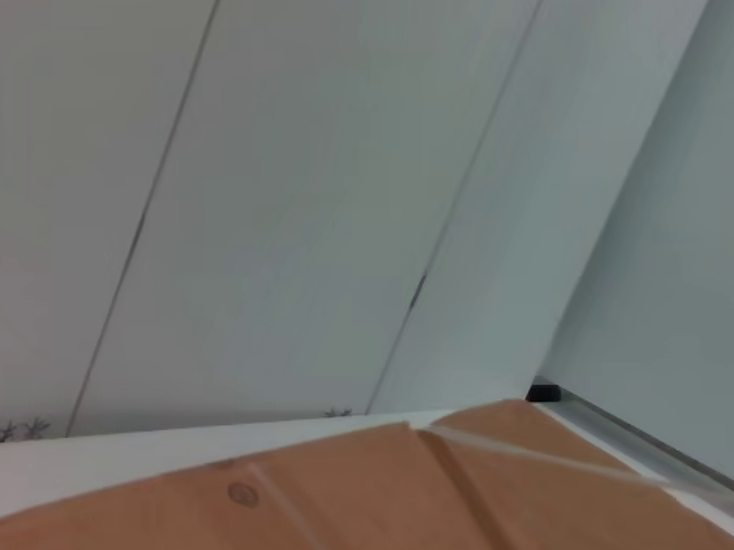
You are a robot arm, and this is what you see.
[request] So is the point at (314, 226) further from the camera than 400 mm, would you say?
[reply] yep
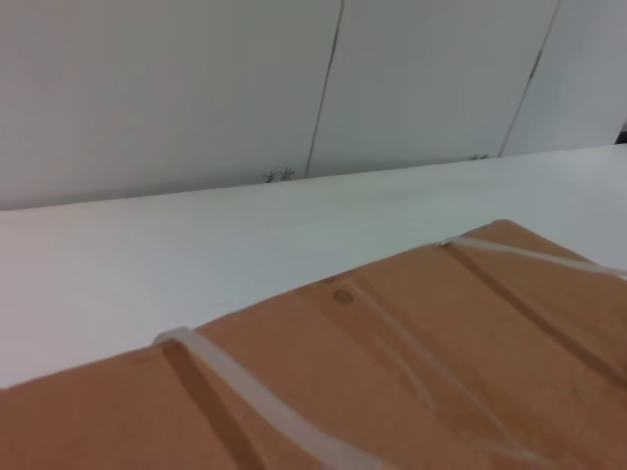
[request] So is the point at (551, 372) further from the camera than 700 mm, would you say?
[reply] nope
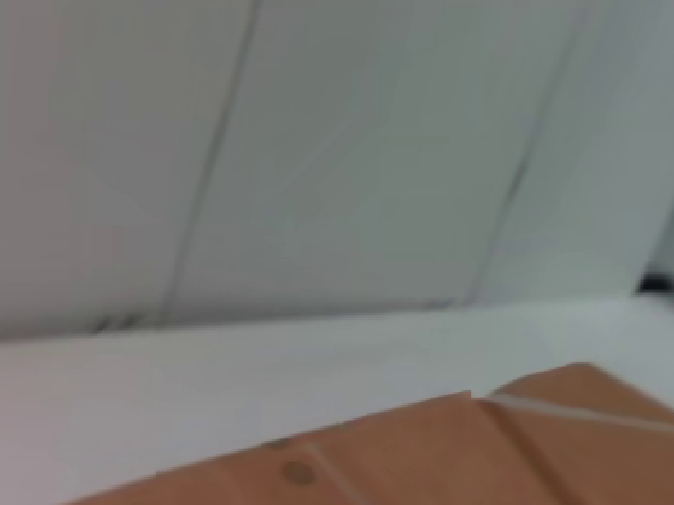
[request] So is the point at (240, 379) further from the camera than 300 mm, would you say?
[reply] yep
